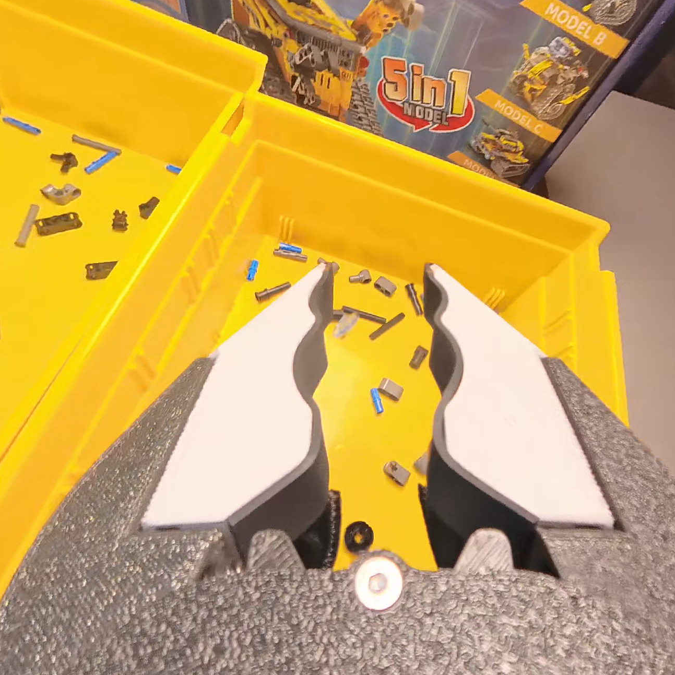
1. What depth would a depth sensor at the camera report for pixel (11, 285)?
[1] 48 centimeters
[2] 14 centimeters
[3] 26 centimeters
3
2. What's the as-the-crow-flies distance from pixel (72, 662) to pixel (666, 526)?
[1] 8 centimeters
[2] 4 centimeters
1
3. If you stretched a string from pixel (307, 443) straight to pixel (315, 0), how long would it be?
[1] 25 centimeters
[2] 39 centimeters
1
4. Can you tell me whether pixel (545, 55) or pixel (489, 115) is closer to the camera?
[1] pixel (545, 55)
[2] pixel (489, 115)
1
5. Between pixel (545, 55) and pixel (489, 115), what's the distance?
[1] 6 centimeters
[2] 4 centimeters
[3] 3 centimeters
2
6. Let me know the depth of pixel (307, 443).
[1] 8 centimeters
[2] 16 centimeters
1
